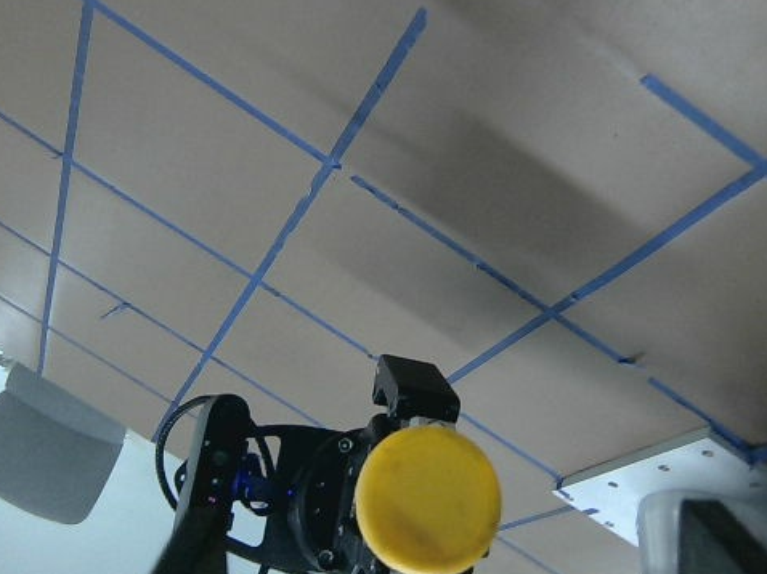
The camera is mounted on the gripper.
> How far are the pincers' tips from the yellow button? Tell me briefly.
12.5 cm in a straight line.
